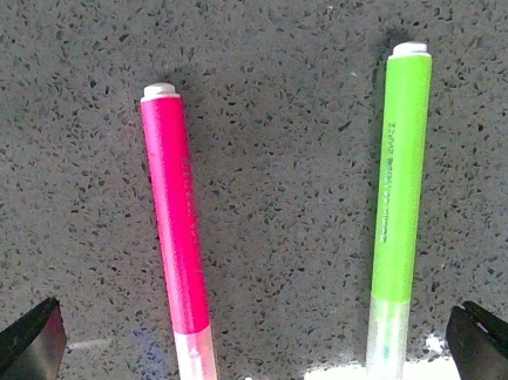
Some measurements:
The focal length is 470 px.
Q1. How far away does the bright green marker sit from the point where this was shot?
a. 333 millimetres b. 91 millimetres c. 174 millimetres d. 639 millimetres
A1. c

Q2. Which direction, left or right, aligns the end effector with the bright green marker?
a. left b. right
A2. b

